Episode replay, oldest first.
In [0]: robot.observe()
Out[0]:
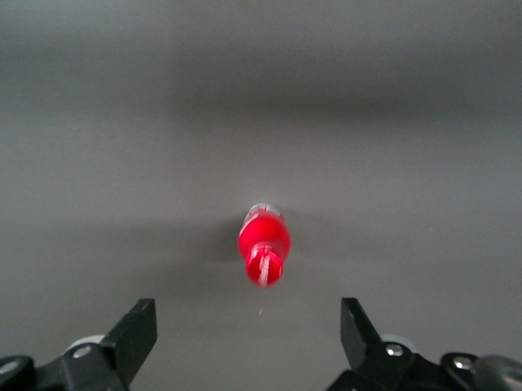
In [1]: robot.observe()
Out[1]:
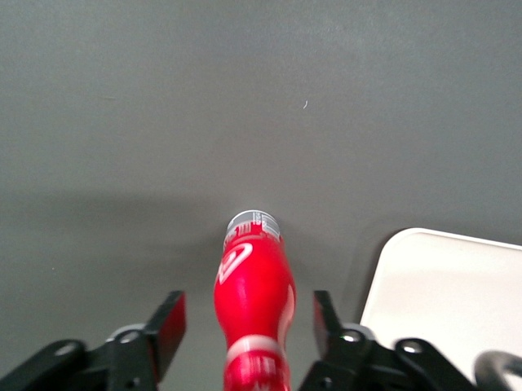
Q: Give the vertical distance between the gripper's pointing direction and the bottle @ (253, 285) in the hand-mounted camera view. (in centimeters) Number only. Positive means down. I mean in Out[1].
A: -1.4
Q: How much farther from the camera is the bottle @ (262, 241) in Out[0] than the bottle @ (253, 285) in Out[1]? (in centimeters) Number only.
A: 12.2
